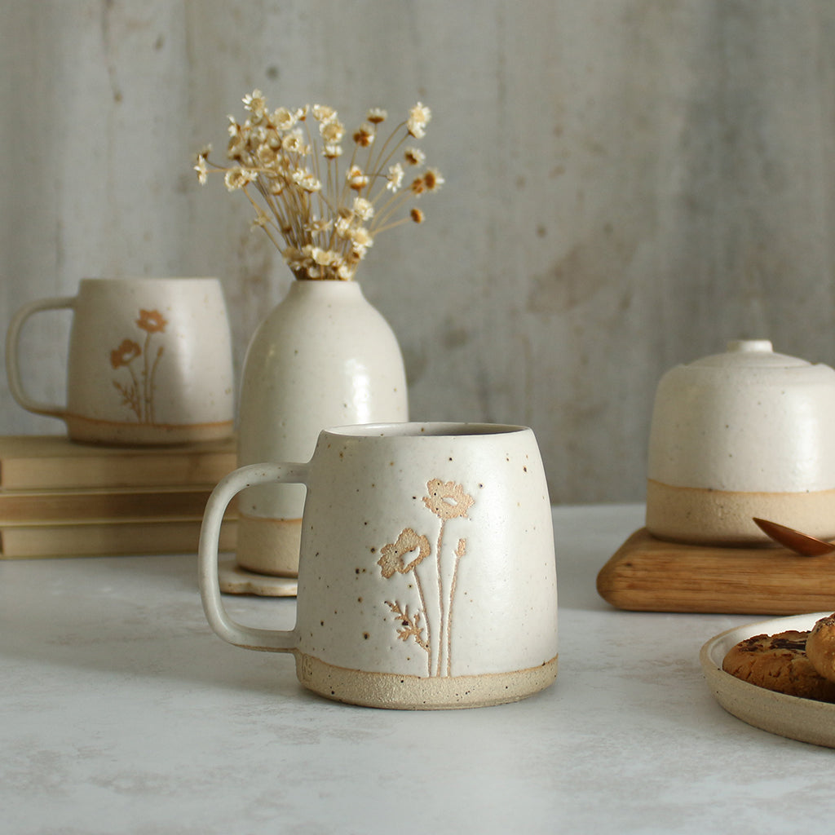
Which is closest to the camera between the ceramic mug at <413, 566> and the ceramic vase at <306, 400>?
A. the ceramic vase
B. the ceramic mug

B

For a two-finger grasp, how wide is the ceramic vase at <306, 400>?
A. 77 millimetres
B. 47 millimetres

A

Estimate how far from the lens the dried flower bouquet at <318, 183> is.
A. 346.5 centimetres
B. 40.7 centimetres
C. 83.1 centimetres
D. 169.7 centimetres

C

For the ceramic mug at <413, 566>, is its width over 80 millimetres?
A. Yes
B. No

A

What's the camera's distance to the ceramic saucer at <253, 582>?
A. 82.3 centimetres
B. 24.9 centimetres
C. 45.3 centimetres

A

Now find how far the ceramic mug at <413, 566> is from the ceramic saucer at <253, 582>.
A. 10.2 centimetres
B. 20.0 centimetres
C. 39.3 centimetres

B

